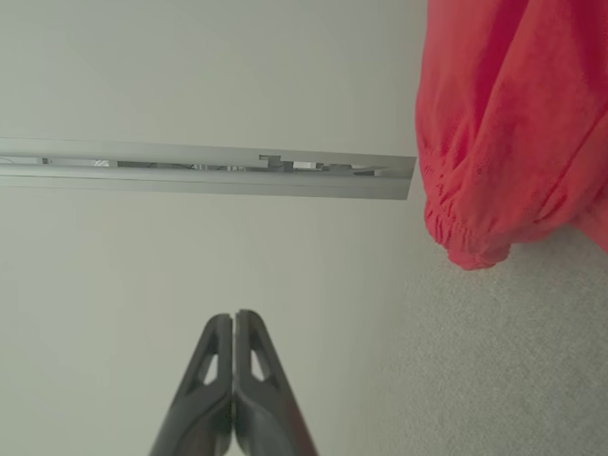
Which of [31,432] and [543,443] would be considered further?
[31,432]

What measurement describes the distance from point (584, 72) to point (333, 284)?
68.3 centimetres

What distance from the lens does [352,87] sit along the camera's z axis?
717 millimetres

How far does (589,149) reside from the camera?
163mm

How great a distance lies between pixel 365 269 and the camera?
826mm

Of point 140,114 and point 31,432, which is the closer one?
point 140,114

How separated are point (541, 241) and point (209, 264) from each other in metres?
0.628

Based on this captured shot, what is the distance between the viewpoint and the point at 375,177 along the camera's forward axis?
77.9 centimetres

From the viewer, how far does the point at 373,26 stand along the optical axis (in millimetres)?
689

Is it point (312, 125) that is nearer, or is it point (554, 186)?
point (554, 186)

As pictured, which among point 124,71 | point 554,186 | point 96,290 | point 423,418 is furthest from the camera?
point 96,290

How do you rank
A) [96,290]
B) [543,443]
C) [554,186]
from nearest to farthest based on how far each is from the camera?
[554,186] < [543,443] < [96,290]

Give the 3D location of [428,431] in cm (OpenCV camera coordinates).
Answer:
(8.9, 14.6, 31.8)

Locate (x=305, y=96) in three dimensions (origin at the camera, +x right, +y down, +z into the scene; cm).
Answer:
(-0.1, -19.8, 71.2)

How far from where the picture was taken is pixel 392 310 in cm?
41.7

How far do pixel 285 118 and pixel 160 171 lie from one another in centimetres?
21.8

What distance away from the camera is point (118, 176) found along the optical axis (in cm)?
71.4

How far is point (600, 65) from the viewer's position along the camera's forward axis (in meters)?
0.164

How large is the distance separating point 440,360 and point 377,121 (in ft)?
1.637

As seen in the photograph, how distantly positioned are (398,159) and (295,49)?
236 millimetres

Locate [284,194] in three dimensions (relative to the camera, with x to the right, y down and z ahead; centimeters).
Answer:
(-3.5, -5.5, 76.3)

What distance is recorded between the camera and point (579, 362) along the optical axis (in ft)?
0.649

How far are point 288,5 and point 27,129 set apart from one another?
440 millimetres
